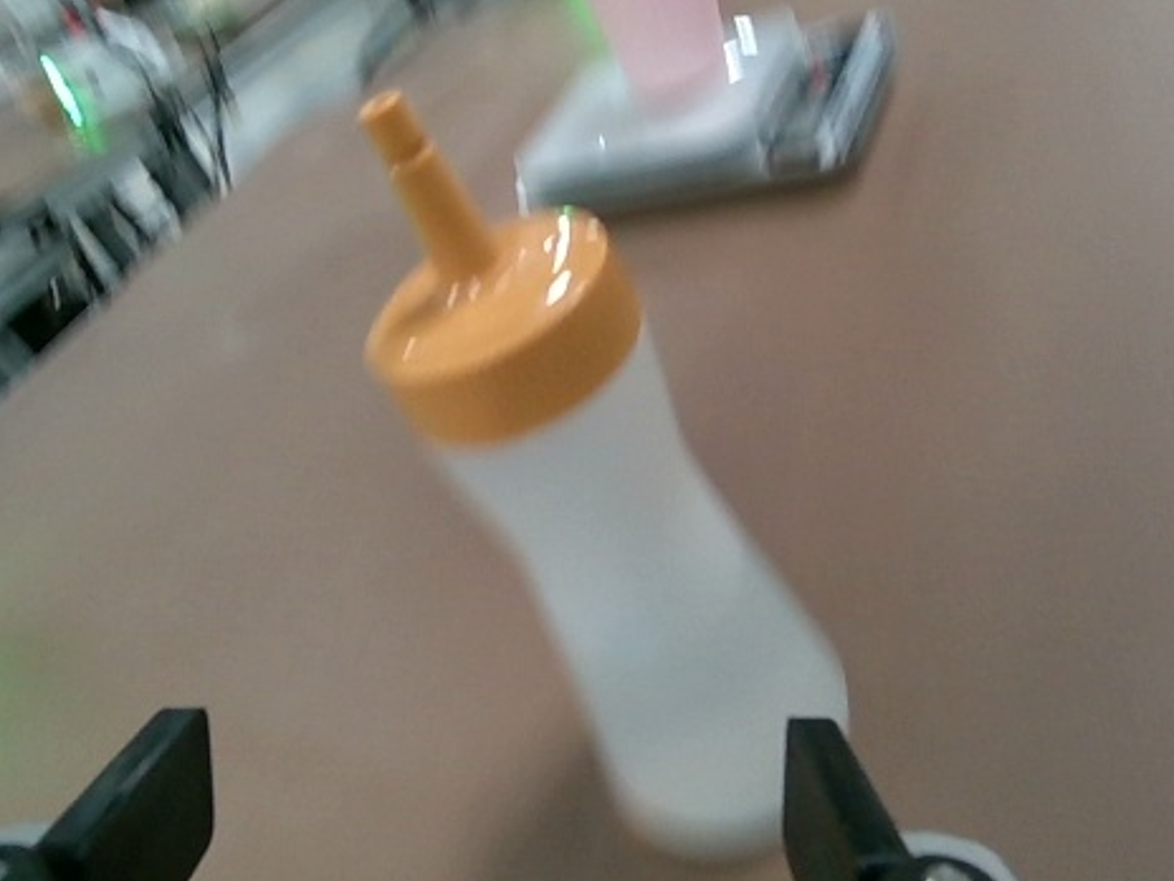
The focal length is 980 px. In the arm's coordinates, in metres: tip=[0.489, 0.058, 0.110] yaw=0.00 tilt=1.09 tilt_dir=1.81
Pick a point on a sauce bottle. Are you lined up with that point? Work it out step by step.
Sauce bottle: pixel (605, 555)
Going straight down, the gripper lands: below the image
Gap right in the image ~ 0.015 m
Gap up in the image ~ 0.046 m
Image right, in the arm's axes = (cos(yaw), sin(yaw)) = (cos(0.00), sin(0.00)) = (1.000, 0.000)
Image up, in the arm's axes = (-sin(yaw), cos(yaw)) = (0.000, 1.000)
Move = gap right * image right + gap up * image up = 0.015 * (1.000, 0.000) + 0.046 * (0.000, 1.000) = (0.015, 0.046) m
New position = tip + move = (0.489, 0.058) + (0.015, 0.046) = (0.504, 0.104) m
Distance to move = sqrt(0.015**2 + 0.046**2) = 0.048 m
Lined up (within 0.02 m)? 0.048 >= 0.02, so no
